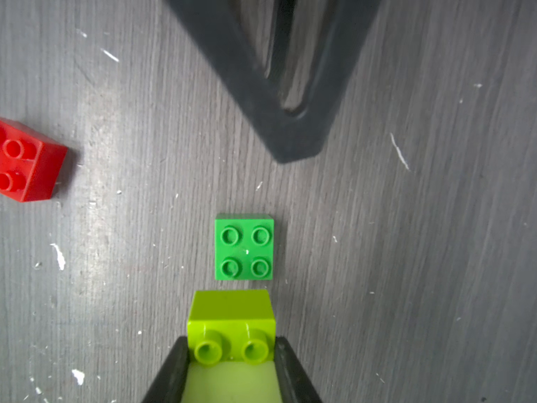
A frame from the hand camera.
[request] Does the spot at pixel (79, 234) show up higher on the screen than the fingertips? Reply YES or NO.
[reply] YES.
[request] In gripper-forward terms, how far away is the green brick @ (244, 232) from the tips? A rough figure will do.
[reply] Approx. 2 inches.
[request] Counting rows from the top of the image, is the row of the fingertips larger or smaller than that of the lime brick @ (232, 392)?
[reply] Smaller.
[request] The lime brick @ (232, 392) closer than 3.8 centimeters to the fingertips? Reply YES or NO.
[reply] YES
